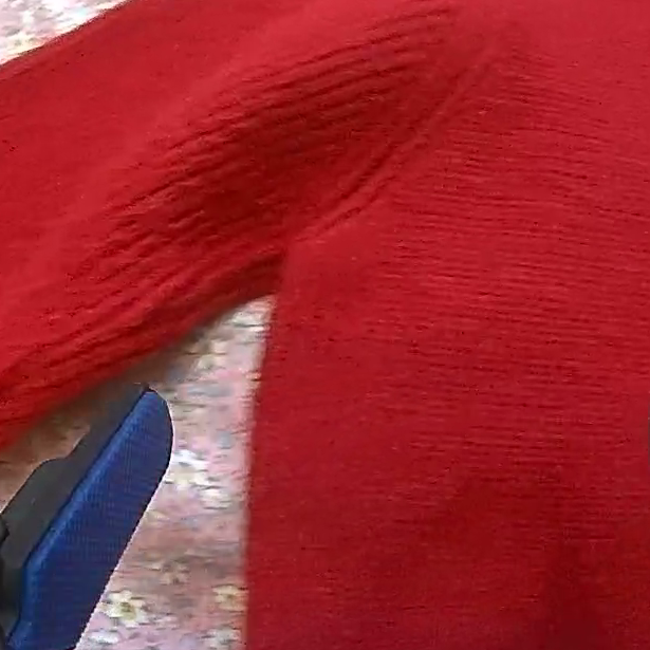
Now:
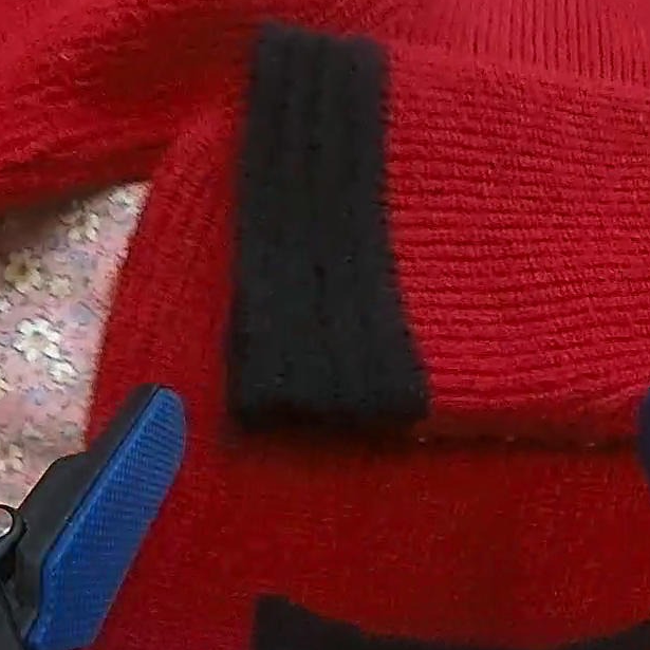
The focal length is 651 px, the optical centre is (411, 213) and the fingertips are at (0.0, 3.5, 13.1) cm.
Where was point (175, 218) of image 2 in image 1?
[300, 334]
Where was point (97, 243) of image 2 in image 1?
[227, 368]
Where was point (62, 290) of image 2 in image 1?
[201, 418]
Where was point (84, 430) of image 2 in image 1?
[242, 546]
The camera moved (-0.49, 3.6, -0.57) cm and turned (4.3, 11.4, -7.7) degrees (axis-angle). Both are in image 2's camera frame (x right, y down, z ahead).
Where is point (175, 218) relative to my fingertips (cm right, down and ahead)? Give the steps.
In image 1: (300, 334)
Lens distortion: small
With the camera's turn undone = (300, 334) rotated by (-4.3, -11.4, 7.7) degrees = (137, 368)
Parallax in y = 368 - 218 = 150 px
Pixels from centre = 368 - 213 = 155 px
Depth = (focal length * move down - pixels from centre * move ahead) / parallax = (651 * 3.6 - 155 * (-0.57)) / 150 = (2343.6 - (-88.35)) / 150 = 2431.95 / 150 = 16.2 cm
Right of the camera ~ -6.1 cm
Down from the camera ~ 0.1 cm
From the fingertips = (right, down, depth) - fingertips = (-6.1, 0.1, 16.2) - (0.0, 3.5, 13.1) = (-6.1, -3.4, 3.1) cm
Is that point where the fingertips would close? no
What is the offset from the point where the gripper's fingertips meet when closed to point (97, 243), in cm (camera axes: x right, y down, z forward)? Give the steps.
In image 1: (227, 368)
Lens distortion: large, but it has little effect on this depth
With the camera's turn undone = (227, 368) rotated by (-4.3, -11.4, 7.7) degrees = (46, 398)
Parallax in y = 398 - 243 = 155 px
Pixels from centre = 398 - 213 = 185 px
Depth = (focal length * move down - pixels from centre * move ahead) / parallax = (651 * 3.6 - 185 * (-0.57)) / 155 = (2343.6 - (-105.45)) / 155 = 2449.05 / 155 = 15.8 cm
Right of the camera ~ -8.4 cm
Down from the camera ~ 0.8 cm
From the fingertips = (right, down, depth) - fingertips = (-8.4, 0.8, 15.8) - (0.0, 3.5, 13.1) = (-8.4, -2.7, 2.7) cm
Is that point where the fingertips would close? no
